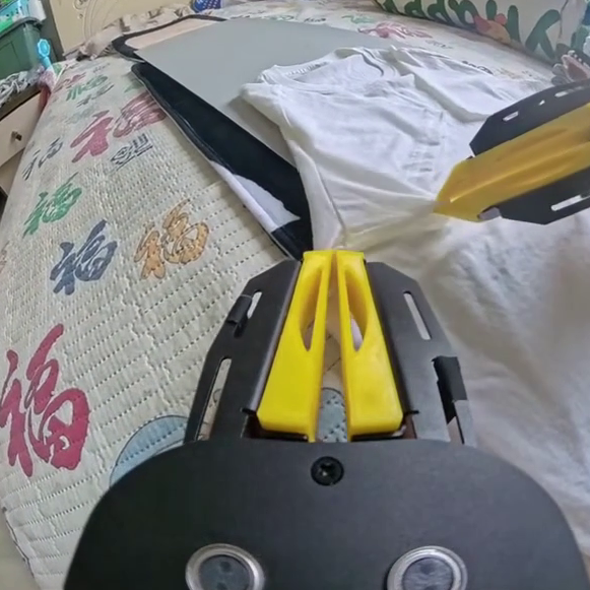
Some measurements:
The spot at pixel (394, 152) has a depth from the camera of 24.8 cm.
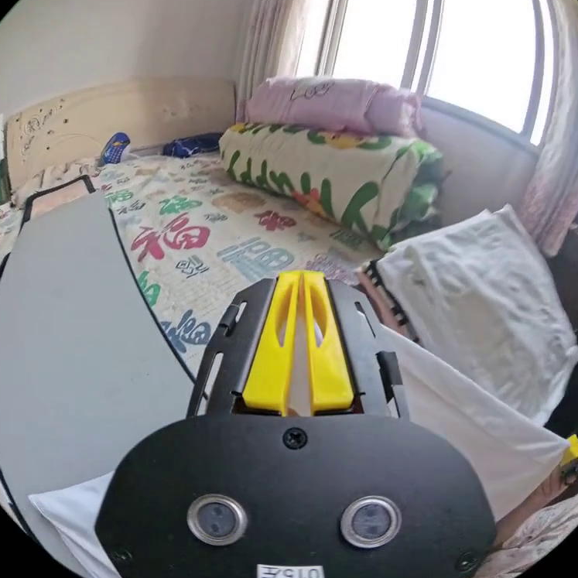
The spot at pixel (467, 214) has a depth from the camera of 79.1 cm.
